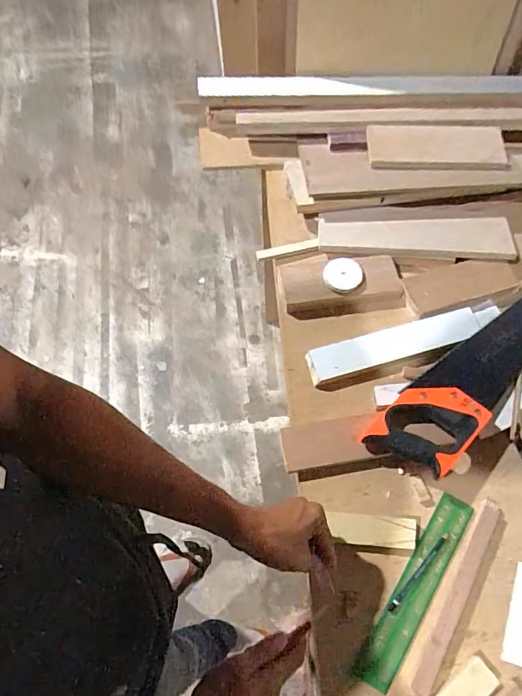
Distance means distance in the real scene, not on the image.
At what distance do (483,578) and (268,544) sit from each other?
29.9cm

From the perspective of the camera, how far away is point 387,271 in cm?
70.4

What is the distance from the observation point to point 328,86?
2.708 ft

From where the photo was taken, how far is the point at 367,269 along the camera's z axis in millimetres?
705

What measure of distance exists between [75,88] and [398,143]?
1.764 meters

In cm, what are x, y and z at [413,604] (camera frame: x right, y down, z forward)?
(18.6, 31.4, 49.2)

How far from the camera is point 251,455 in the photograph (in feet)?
4.590

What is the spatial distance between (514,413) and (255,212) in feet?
4.389

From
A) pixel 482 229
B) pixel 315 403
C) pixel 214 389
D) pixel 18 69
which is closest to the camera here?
pixel 315 403

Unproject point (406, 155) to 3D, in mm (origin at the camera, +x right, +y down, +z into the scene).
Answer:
(231, -291, 747)

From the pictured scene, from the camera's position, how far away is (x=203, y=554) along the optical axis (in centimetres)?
123.0

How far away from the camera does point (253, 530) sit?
16.59 inches

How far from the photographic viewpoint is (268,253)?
0.738 metres

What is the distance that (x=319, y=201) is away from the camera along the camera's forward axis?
0.747m

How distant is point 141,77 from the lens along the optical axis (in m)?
2.172

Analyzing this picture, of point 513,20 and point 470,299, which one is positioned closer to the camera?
point 470,299

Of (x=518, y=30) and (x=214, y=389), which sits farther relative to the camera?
(x=214, y=389)

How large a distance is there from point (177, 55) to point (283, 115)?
164.2 cm

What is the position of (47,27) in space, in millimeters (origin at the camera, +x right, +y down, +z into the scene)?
(-887, -1318, 2285)

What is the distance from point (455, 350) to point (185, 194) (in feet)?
4.829

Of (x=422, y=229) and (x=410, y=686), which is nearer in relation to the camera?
(x=410, y=686)

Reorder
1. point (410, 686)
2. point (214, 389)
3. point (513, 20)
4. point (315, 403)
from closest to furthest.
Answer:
point (410, 686)
point (315, 403)
point (513, 20)
point (214, 389)

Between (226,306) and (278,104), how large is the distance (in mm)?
872
